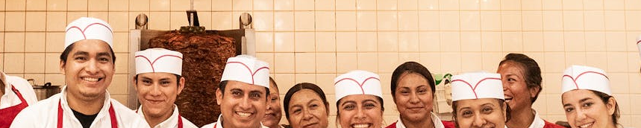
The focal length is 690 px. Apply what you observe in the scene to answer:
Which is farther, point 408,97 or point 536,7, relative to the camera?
point 536,7

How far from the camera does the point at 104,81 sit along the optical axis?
306cm

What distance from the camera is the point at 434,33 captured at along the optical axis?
5900 millimetres

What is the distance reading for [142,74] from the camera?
349cm

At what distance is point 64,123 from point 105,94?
27 centimetres

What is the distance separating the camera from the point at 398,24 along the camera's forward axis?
5859 mm

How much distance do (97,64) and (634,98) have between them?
4574 millimetres

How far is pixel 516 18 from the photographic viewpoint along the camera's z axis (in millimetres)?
6013

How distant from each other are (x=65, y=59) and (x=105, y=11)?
2.40m

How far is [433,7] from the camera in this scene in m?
5.92

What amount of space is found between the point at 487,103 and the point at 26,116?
2.18 m

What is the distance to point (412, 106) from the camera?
4159 mm

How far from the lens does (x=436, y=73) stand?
5.82 m

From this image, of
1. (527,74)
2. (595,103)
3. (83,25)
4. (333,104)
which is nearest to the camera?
(83,25)

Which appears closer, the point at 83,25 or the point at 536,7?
the point at 83,25

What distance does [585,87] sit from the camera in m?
3.66

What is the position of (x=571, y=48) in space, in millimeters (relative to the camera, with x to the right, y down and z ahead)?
(1976, -115, 6026)

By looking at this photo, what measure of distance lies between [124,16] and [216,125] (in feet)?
8.22

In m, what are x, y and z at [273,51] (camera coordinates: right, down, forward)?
(-0.39, -0.10, 5.65)

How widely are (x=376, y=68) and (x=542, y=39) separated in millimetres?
1367

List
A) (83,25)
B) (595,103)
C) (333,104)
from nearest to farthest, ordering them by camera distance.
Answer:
(83,25)
(595,103)
(333,104)

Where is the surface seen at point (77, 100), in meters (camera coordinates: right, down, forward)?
(-1.10, 0.17, 3.02)
